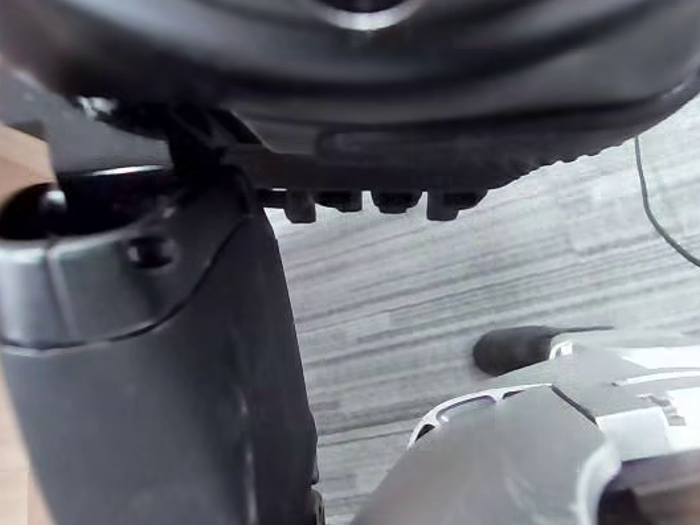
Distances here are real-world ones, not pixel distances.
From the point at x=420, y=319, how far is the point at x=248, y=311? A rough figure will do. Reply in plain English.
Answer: roughly 59 centimetres
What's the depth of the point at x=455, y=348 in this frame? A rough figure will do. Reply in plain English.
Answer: 60 centimetres, roughly.
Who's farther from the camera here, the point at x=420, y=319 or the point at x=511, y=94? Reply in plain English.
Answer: The point at x=420, y=319.
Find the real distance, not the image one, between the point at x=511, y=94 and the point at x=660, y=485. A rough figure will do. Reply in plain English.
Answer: They're about 6 centimetres apart.
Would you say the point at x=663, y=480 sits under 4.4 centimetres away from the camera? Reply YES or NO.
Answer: NO.
